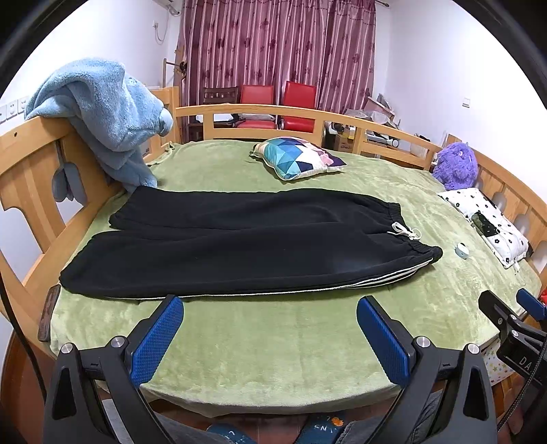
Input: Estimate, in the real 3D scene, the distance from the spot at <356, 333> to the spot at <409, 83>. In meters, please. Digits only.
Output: 2.59
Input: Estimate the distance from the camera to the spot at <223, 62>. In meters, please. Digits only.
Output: 1.74
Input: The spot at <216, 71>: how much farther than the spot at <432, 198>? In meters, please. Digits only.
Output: 0.91
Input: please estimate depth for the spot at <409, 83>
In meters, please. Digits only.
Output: 1.46
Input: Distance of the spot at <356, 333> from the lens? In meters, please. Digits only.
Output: 0.32
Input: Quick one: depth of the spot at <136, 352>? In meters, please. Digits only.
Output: 0.06
